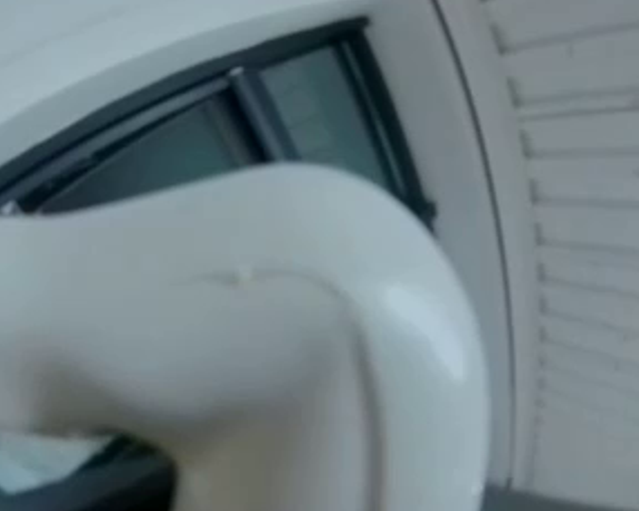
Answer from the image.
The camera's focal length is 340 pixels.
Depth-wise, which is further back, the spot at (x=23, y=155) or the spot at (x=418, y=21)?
The spot at (x=418, y=21).
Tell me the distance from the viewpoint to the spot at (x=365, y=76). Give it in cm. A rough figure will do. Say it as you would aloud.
One hundred forty-three centimetres.
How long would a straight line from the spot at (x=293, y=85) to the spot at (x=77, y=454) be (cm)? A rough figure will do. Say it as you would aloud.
One hundred fifty centimetres.
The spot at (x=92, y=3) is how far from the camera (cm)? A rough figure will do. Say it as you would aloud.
Forty-seven centimetres.
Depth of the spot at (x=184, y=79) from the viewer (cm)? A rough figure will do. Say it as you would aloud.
Eighty centimetres.
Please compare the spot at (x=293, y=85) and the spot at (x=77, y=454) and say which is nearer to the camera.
The spot at (x=77, y=454).
